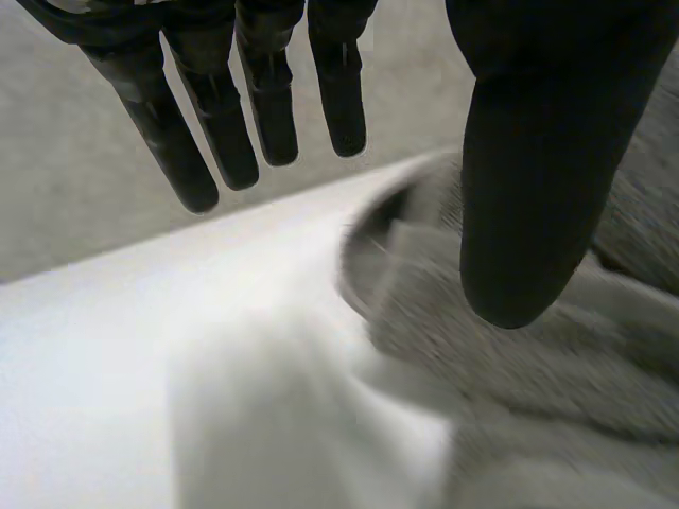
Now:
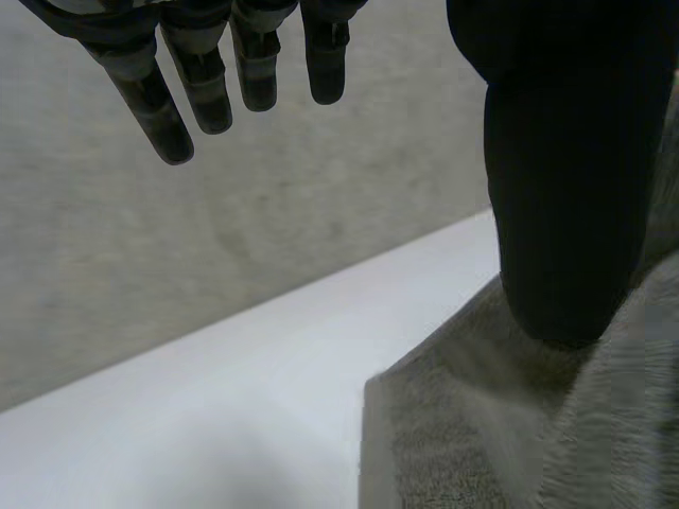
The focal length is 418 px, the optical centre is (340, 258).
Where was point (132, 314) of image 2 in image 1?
[132, 204]
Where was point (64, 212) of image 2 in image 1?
[61, 99]
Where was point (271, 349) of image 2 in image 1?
[254, 249]
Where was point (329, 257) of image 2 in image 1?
[334, 164]
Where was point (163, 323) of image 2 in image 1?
[162, 216]
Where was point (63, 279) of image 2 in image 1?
[65, 165]
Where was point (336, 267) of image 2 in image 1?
[341, 175]
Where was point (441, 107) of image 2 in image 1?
hidden
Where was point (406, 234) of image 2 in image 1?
[424, 147]
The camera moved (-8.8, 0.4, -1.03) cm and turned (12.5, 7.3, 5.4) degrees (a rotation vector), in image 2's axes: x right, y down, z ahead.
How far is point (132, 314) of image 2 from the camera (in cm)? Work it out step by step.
In image 1: (132, 204)
Lens distortion: small
With the camera's turn undone = (132, 204) rotated by (-12.5, -7.3, -5.4) degrees = (60, 319)
Shift in x = 60 − 132 = -72 px
Pixels from centre = 60 − 340 = -280 px
Depth = (focal length × move right − pixels from centre × move ahead) ÷ shift = (418 × (-8.8) − (-280) × (-1.03)) ÷ (-72) = (-3678.4 − 288.4) ÷ (-72) = -3966.8 ÷ (-72) = 55.1 cm
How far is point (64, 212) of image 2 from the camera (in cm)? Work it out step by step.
In image 1: (61, 99)
Lens distortion: small
With the camera's turn undone = (61, 99) rotated by (-12.5, -7.3, -5.4) degrees = (-16, 216)
Shift in x = -16 − 64 = -80 px
Pixels from centre = -16 − 340 = -356 px
Depth = (focal length × move right − pixels from centre × move ahead) ÷ shift = (418 × (-8.8) − (-356) × (-1.03)) ÷ (-80) = (-3678.4 − 366.68) ÷ (-80) = -4045.08 ÷ (-80) = 50.6 cm
